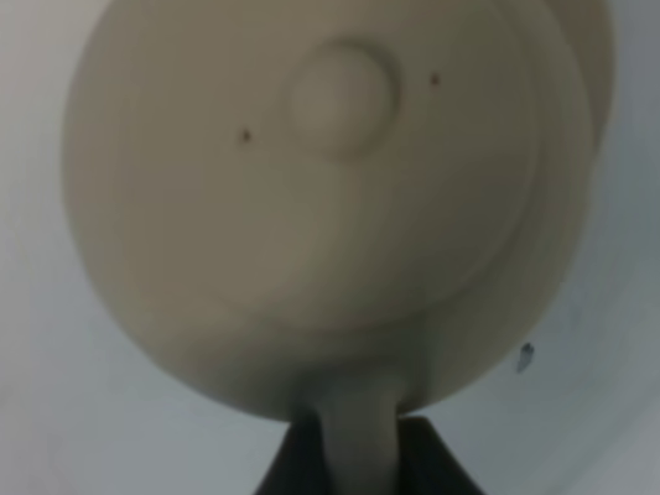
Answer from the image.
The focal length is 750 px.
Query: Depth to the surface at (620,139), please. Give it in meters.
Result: 0.222 m from the camera.
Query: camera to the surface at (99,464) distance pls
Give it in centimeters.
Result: Maybe 20.4 cm.
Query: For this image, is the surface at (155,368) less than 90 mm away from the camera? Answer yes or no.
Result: no
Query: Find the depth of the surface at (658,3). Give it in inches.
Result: The surface at (658,3) sits about 8.3 in away.
